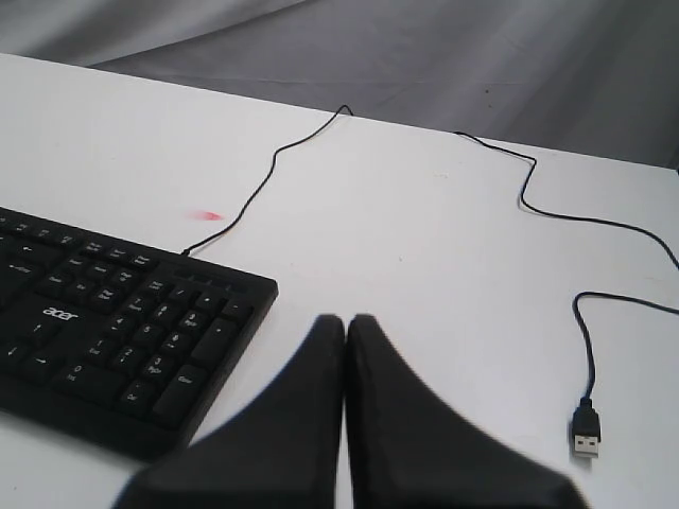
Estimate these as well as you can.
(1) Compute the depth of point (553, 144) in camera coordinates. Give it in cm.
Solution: 121.9
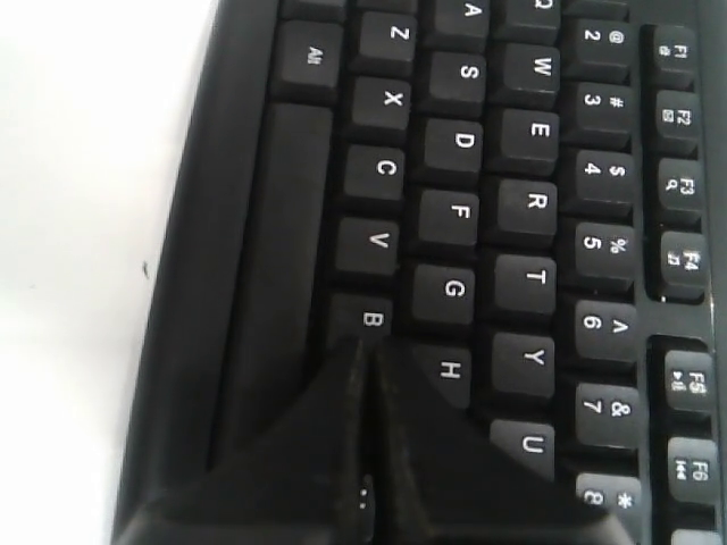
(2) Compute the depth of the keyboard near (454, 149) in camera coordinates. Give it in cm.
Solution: 14.2
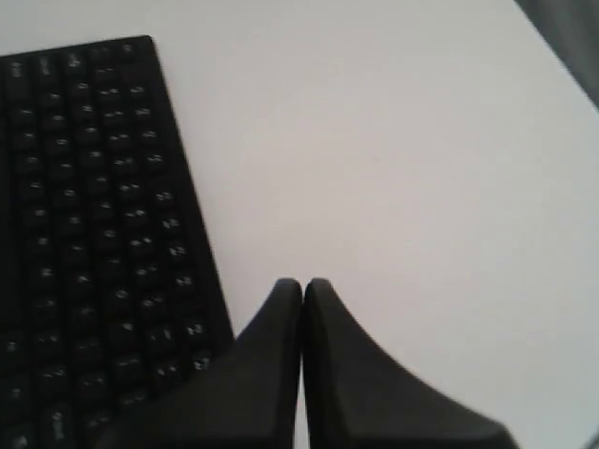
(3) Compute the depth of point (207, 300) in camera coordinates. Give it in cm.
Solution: 28.2
